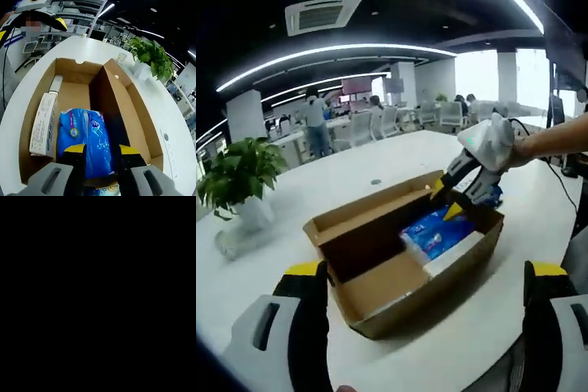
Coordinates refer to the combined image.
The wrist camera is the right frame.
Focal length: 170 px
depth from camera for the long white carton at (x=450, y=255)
around 240mm
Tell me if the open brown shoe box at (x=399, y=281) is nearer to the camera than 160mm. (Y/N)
N
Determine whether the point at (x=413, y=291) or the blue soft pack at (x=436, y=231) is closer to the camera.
the point at (x=413, y=291)
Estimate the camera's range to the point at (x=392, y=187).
around 489mm
